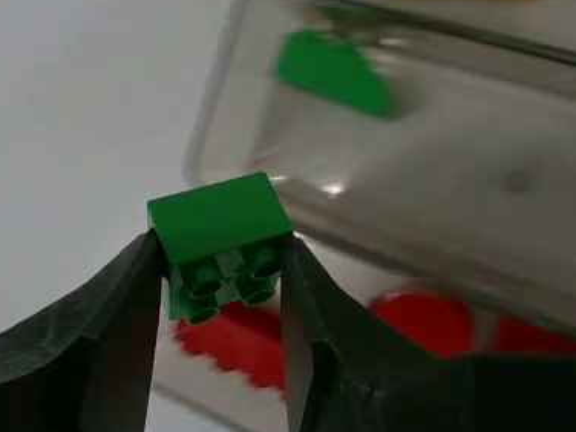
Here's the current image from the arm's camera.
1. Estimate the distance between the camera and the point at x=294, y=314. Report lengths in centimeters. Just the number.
11.2
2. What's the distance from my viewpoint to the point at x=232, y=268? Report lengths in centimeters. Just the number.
14.5
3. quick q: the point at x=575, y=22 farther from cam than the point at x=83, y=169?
Nope.
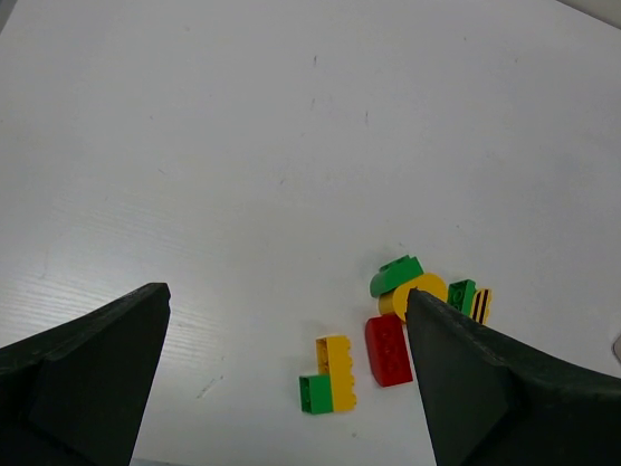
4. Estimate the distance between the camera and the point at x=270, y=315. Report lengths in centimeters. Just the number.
40.3
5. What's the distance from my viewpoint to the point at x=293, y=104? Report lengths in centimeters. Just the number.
47.5
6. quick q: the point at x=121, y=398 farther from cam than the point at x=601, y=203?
Nope.
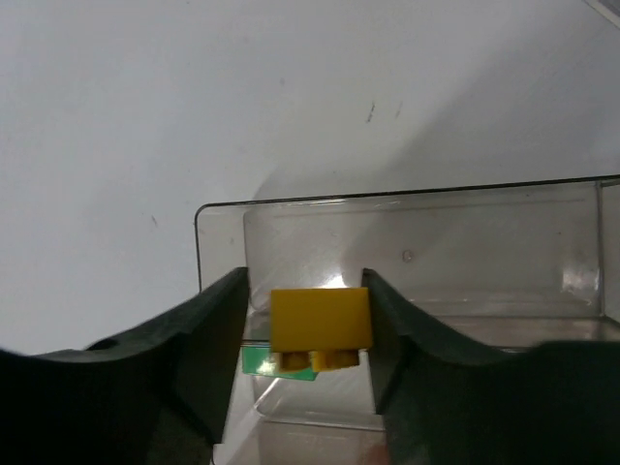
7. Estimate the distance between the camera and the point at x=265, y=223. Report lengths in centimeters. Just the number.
26.6
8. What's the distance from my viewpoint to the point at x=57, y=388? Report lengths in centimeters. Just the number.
4.6
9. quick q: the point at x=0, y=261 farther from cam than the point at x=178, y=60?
Yep.
